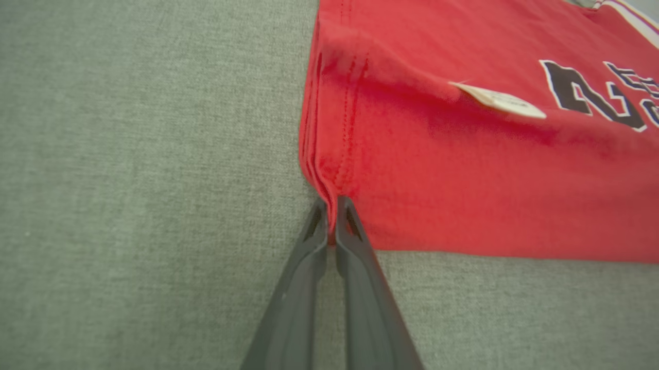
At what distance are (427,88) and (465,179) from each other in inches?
1.77

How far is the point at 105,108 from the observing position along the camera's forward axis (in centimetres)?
9.7

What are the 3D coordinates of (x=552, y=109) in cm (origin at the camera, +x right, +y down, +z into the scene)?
(12.2, -3.7, 13.1)

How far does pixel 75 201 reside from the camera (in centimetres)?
8.4

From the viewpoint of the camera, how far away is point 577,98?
0.148 metres

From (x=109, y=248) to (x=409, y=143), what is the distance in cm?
12.0

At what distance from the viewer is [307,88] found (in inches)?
4.46

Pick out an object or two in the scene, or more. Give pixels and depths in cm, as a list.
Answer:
- garment [463, 180]: 11.2 cm

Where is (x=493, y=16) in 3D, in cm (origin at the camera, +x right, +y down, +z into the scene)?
(11.5, -11.2, 16.8)

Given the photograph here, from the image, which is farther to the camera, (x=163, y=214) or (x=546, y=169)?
(x=546, y=169)

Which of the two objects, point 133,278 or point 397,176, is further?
point 397,176

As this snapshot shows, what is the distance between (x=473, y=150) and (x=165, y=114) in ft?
0.446

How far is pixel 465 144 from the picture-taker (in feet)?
0.389

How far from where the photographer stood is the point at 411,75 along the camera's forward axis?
11.3 centimetres

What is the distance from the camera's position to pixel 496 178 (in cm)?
11.5

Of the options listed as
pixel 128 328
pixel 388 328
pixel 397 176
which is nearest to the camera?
pixel 388 328

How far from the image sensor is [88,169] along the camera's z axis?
88mm

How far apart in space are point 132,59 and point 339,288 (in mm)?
129
